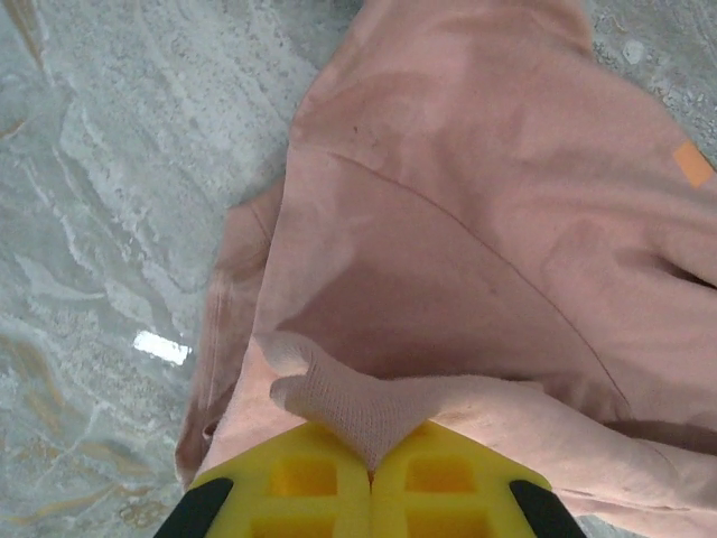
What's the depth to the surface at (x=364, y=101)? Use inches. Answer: 7.1 inches
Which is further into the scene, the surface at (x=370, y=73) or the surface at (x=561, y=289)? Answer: the surface at (x=561, y=289)
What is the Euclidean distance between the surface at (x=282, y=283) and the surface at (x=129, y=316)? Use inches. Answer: 2.9 inches
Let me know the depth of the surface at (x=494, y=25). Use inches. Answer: 7.1 inches
